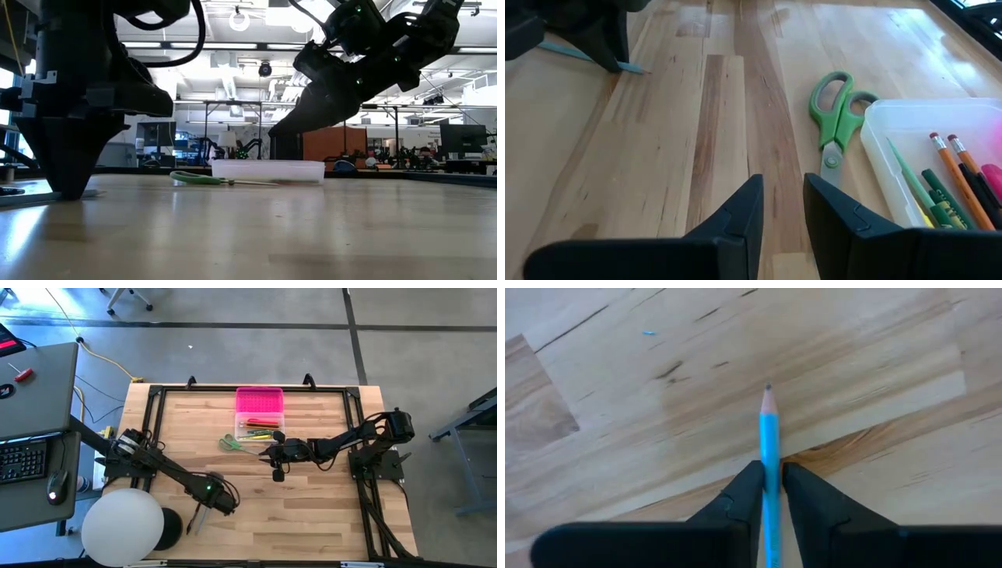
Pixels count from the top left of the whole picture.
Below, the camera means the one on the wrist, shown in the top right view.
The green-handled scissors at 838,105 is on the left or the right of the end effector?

right

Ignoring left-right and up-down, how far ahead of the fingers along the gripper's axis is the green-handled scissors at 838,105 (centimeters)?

14.8 centimeters

